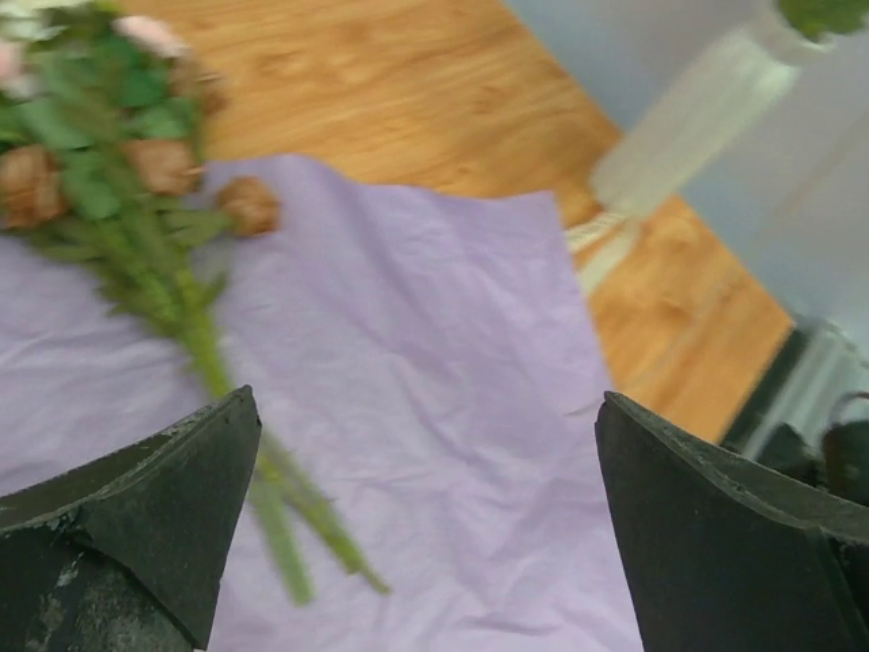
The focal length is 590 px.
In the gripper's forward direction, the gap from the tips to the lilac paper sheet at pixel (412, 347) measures 8.1 inches.
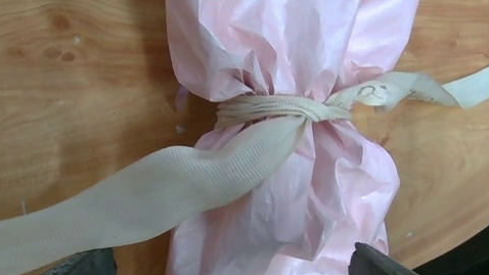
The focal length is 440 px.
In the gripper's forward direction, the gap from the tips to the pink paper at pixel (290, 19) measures 2.0 inches.
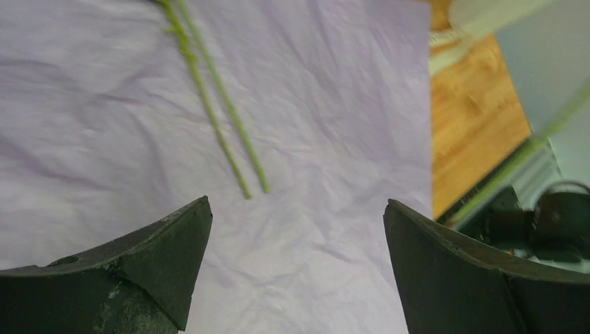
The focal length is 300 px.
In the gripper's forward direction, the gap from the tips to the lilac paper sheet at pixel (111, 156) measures 3.0 inches.
